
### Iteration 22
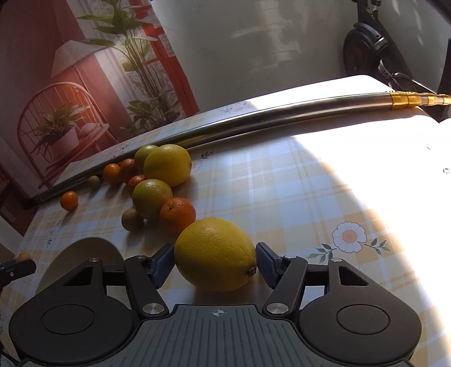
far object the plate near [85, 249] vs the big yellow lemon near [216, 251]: The plate

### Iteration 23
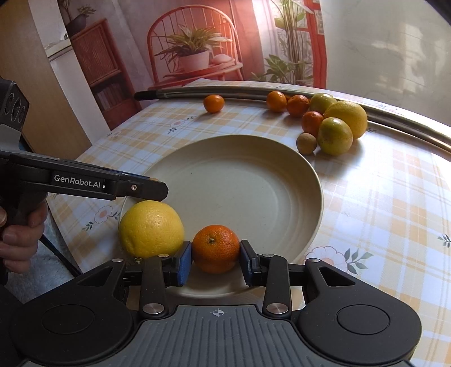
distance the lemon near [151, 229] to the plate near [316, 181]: 0.147 m
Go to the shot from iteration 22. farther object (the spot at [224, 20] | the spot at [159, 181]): The spot at [224, 20]
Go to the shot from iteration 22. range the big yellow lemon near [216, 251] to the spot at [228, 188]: 0.130 m
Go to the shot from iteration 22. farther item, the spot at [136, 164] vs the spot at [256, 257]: The spot at [136, 164]
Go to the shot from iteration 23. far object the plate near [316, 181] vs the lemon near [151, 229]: The plate
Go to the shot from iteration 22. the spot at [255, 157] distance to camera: 0.261 m
